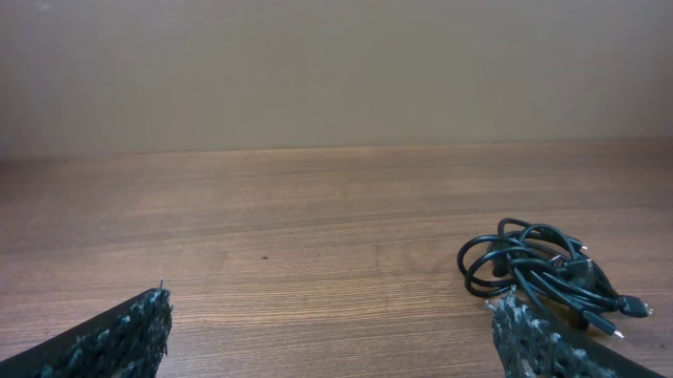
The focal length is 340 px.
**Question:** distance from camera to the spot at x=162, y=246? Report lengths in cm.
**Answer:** approx. 38.3 cm

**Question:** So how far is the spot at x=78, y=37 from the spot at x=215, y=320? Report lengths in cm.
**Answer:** approx. 49.5 cm

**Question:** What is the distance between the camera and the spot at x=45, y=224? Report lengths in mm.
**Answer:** approx. 418 mm

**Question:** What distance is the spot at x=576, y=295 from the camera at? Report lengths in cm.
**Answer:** approx. 26.2 cm

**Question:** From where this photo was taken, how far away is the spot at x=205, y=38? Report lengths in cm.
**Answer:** approx. 52.5 cm

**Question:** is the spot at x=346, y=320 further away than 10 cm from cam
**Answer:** yes

